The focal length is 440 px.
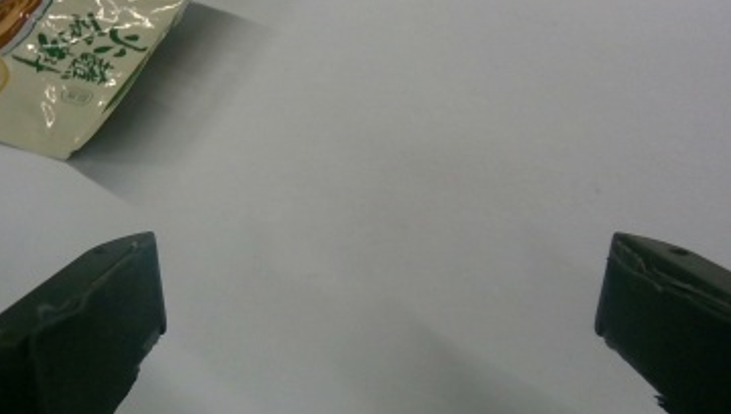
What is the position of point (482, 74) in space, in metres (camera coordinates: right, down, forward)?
(0.055, -0.063, 0.216)

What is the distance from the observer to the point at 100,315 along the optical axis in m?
0.064

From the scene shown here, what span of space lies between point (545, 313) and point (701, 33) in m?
0.173

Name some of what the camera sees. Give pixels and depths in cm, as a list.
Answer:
- packet (41, 59): 22.2 cm

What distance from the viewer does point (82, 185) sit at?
7.42 inches

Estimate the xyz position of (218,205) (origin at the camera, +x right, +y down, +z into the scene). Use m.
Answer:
(-0.061, 0.000, 0.180)

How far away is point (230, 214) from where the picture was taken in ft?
0.582

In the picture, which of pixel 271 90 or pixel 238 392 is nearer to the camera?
pixel 238 392

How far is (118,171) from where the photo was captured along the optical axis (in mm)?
192

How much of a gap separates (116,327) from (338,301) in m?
0.093

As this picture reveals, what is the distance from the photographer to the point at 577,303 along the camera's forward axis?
0.500ft

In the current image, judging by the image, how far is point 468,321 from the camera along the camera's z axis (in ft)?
0.492

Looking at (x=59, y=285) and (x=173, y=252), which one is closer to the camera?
(x=59, y=285)

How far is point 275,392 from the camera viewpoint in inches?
5.46

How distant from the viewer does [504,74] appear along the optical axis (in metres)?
0.215

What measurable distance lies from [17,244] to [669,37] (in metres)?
0.310

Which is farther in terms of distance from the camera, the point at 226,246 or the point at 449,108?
the point at 449,108

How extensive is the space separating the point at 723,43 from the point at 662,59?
31 millimetres
